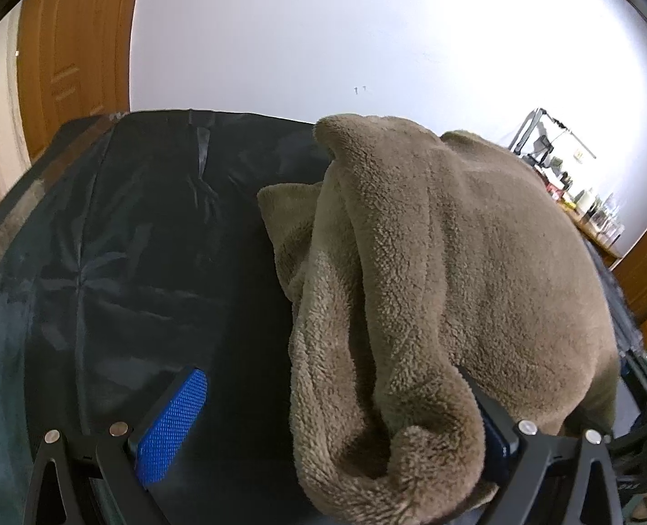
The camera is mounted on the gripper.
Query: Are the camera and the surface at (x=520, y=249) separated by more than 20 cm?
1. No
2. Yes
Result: 1
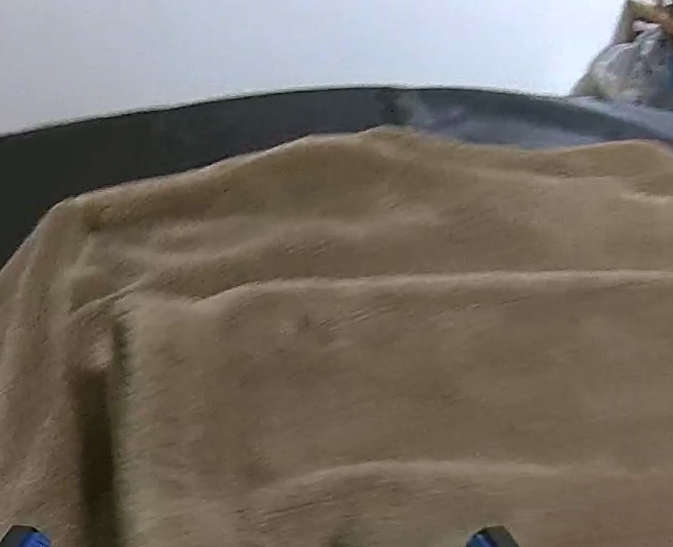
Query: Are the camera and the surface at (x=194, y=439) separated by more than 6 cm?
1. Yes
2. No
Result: 1
